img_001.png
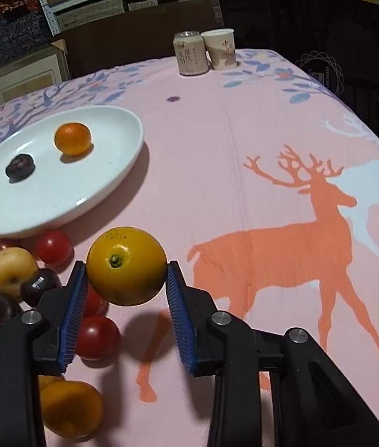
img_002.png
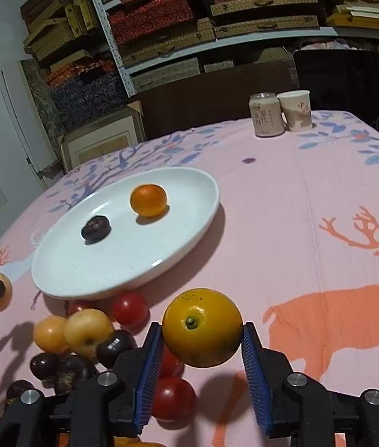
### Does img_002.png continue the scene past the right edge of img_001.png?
no

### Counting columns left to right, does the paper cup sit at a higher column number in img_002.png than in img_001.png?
yes

